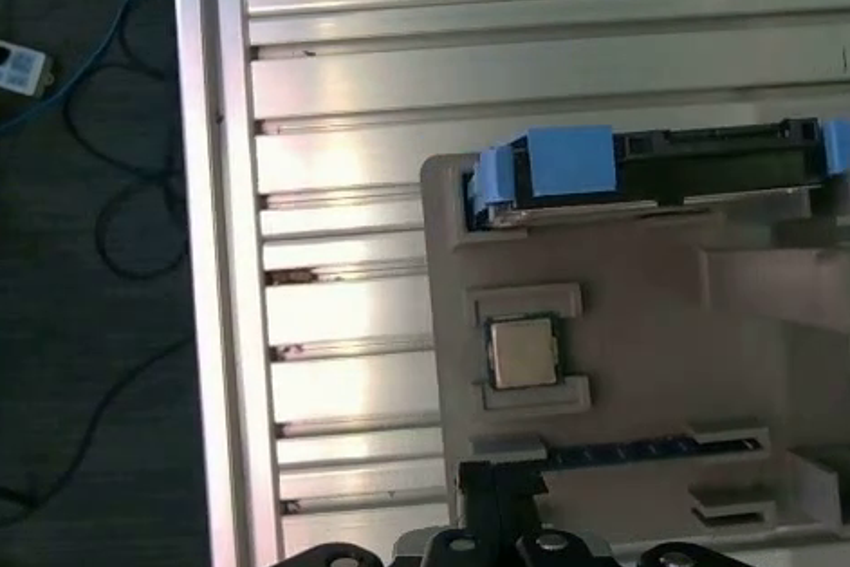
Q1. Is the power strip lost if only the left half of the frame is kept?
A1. No

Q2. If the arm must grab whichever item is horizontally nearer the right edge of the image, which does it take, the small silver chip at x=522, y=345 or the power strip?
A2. The small silver chip

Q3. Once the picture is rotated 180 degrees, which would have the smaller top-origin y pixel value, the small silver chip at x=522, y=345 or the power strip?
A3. The small silver chip

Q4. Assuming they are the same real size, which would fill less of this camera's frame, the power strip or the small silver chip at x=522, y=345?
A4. The power strip

